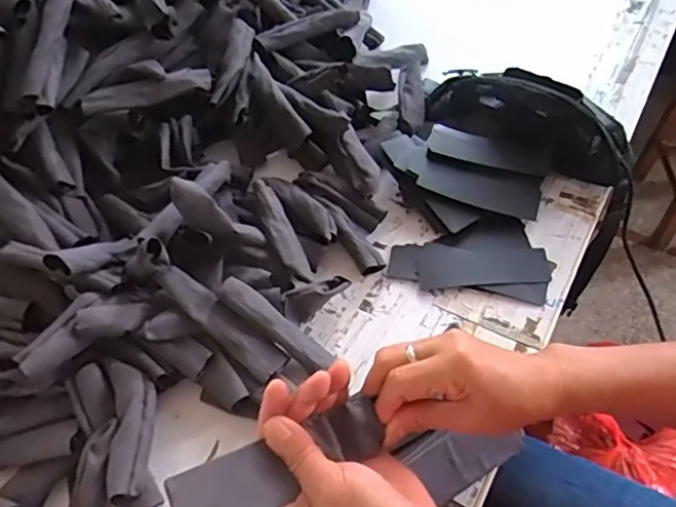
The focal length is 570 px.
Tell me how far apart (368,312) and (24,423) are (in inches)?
13.78

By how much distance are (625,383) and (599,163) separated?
1.263ft

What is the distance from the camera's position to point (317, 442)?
0.375m

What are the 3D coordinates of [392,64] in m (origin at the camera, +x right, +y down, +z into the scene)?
(0.082, -0.281, 0.840)

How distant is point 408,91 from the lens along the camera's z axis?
2.594ft

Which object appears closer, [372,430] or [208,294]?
[372,430]

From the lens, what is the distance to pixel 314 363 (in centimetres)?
58.4

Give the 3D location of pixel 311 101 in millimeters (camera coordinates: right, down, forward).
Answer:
(-32, -196, 739)

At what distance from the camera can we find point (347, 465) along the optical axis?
35.9cm

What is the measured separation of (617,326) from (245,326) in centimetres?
113.9

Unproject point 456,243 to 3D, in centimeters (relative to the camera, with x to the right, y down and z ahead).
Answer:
(14.3, -1.2, 67.0)

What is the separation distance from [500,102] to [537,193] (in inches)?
5.02

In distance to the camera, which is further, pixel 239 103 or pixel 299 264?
pixel 239 103

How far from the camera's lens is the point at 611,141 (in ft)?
2.195

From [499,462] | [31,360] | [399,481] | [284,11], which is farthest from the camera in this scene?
[284,11]

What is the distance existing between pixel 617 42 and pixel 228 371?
0.766 metres

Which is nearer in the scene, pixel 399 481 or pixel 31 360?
pixel 399 481

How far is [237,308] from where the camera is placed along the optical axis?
1.948 ft

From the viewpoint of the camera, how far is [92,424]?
1.859 feet

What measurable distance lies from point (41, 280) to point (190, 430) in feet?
0.744

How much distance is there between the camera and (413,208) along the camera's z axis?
2.320ft

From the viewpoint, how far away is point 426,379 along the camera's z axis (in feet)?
1.200

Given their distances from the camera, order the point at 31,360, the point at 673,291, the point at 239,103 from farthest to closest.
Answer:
the point at 673,291 → the point at 239,103 → the point at 31,360
